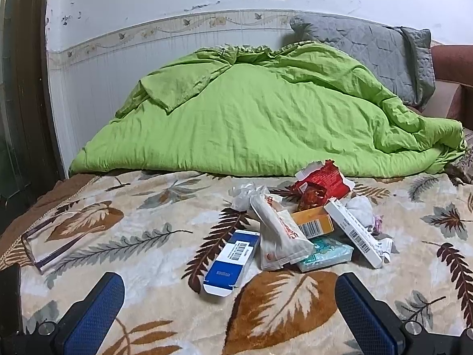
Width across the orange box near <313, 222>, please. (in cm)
4.3 centimeters
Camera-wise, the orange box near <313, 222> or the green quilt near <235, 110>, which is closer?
the orange box
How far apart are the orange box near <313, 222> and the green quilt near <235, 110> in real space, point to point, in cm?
45.7 centimeters
